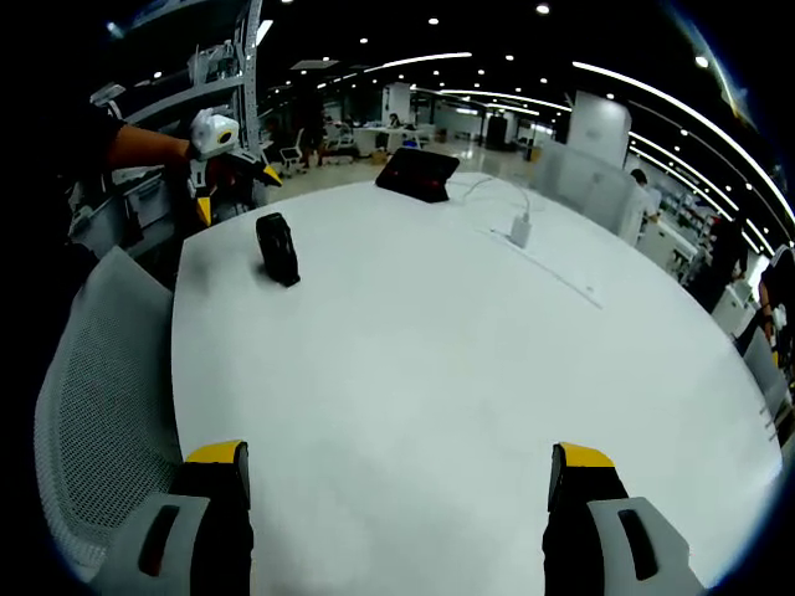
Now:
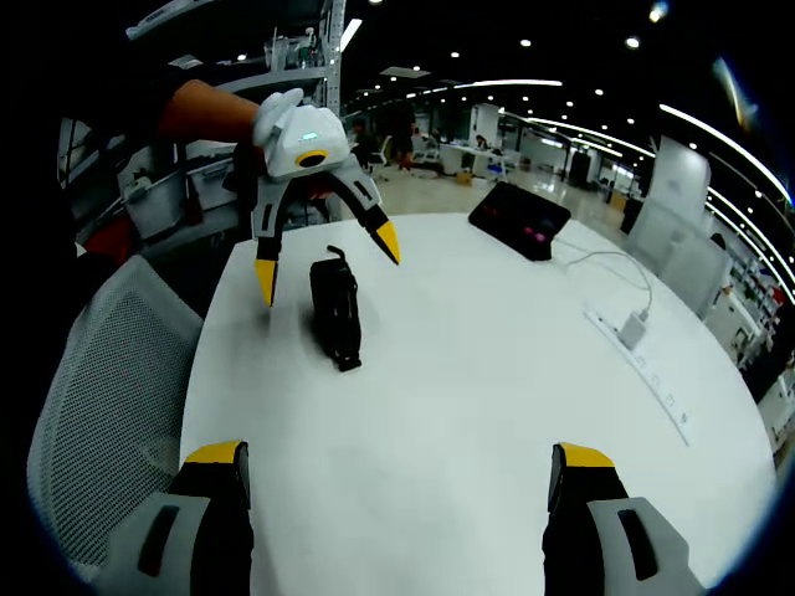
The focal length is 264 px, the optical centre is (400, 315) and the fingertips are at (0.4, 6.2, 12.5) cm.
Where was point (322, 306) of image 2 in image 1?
[268, 246]
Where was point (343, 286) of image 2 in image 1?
[280, 227]
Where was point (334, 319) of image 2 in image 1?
[278, 251]
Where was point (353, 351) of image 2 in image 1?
[294, 273]
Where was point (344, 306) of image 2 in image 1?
[283, 239]
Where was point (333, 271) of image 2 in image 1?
[272, 218]
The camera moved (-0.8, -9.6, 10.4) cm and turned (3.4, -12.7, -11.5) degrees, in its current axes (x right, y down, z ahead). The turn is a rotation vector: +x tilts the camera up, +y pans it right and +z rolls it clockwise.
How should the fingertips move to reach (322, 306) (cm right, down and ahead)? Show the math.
In image 1: (268, 246)
Lens distortion: too large to triangulate
Depth: about 26.8 cm
Right of the camera: about -8.2 cm
Down from the camera: about -1.0 cm
Offset = (right, down, depth) - fingertips = (-8.2, -1.0, 26.8) - (0.4, 6.2, 12.5) = (-8.6, -7.2, 14.3) cm
Between the fingers? no
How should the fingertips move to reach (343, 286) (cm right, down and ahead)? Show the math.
In image 1: (280, 227)
Lens distortion: too large to triangulate
Depth: about 25.8 cm
Right of the camera = (x - centre x) * depth / focal length = (343 - 400) * 25.8 / 264 = -5.6 cm
Down from the camera = (y - centre y) * depth / focal length = (286 - 315) * 25.8 / 264 = -2.8 cm
Offset = (right, down, depth) - fingertips = (-5.6, -2.8, 25.8) - (0.4, 6.2, 12.5) = (-6.0, -9.0, 13.3) cm
Between the fingers? no
